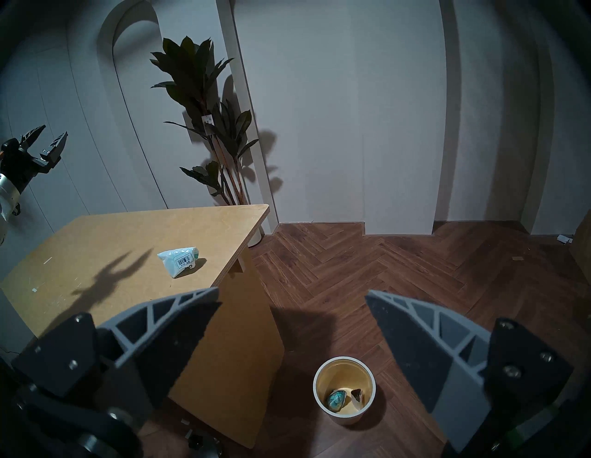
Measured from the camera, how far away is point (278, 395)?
2.907 feet

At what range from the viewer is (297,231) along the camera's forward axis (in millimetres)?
1949

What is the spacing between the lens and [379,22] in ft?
3.321

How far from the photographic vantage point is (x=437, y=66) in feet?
3.436

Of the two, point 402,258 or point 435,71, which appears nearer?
point 435,71

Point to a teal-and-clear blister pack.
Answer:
(336, 399)

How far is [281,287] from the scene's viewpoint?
141.7 cm

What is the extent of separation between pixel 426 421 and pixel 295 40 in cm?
211.0

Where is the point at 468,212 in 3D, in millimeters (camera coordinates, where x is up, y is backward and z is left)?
(131, -1609, -1374)

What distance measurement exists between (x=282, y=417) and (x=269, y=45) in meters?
2.079

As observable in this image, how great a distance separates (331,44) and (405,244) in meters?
1.421

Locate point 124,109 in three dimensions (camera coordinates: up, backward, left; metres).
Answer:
(1.132, -1.845, 1.590)

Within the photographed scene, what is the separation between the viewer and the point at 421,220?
1.552 m

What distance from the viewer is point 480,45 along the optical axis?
1015mm

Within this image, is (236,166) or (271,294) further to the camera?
(236,166)

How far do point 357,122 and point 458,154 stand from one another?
748 mm

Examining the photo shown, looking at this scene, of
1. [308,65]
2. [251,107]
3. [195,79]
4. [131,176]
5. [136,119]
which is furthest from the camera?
[131,176]

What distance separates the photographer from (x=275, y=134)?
5.593 feet
